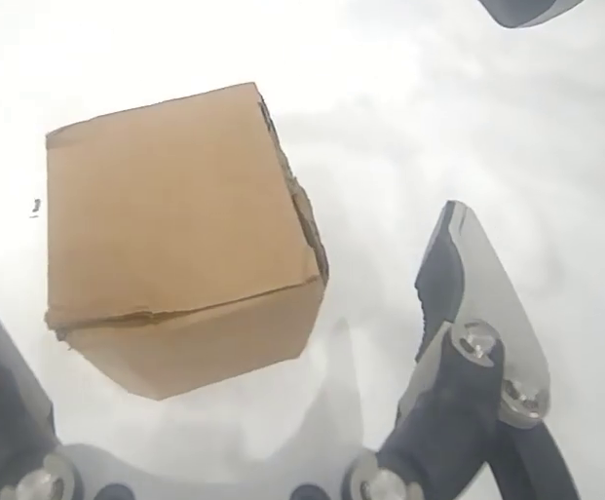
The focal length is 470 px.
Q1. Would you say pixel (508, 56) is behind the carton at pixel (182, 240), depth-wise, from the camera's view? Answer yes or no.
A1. yes

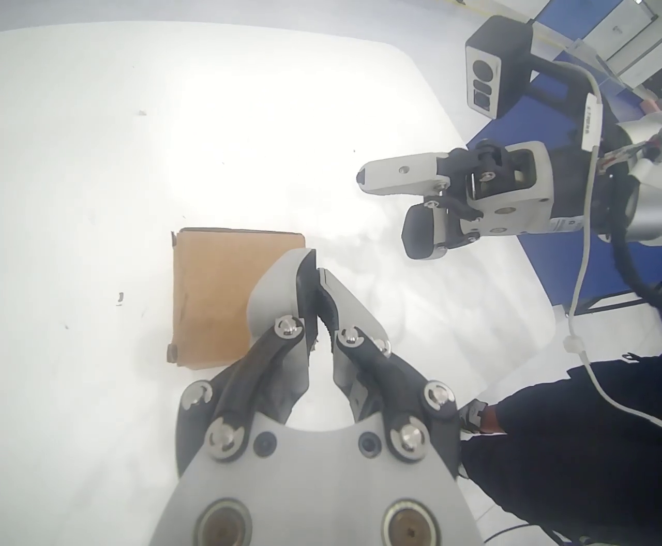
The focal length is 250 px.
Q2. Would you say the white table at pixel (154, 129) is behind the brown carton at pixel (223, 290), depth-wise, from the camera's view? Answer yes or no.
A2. yes

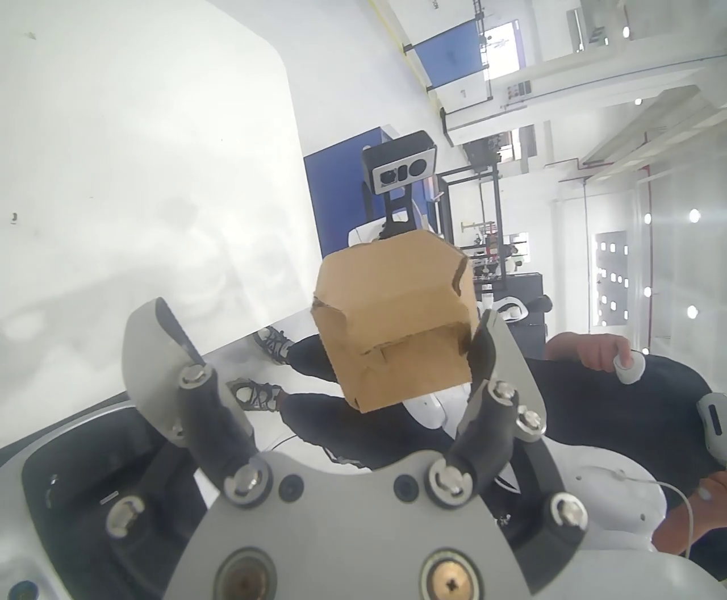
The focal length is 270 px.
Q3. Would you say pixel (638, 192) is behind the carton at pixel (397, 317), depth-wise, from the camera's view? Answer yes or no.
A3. yes

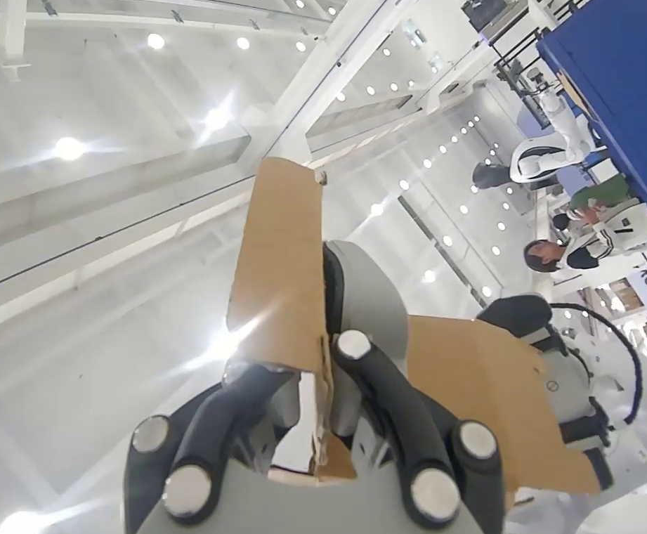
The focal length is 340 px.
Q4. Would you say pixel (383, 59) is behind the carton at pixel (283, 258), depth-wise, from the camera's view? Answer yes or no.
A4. yes

